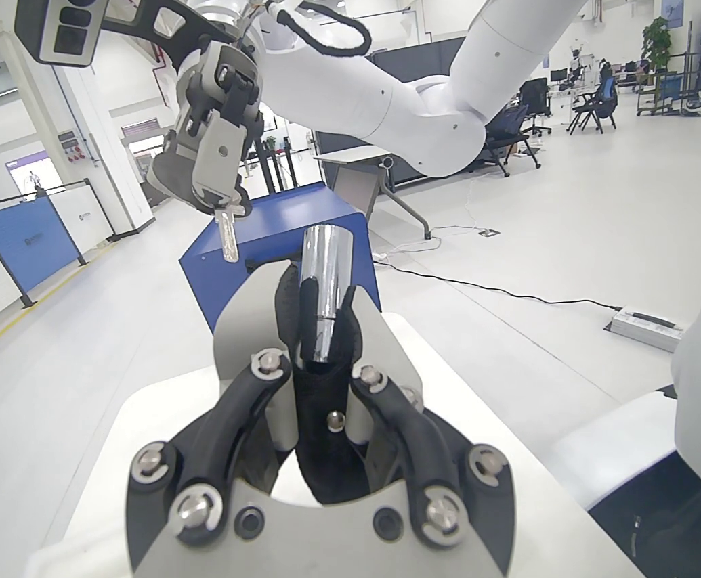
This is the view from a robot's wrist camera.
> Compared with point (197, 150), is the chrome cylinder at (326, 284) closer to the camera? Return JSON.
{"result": true}
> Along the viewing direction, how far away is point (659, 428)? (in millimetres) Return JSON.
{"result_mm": 636}
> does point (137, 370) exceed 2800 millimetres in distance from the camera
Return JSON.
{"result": false}
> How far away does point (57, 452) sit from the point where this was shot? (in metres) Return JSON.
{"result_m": 1.284}
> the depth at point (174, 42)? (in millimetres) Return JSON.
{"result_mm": 218}
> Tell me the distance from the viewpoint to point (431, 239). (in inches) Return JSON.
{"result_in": 106.1}
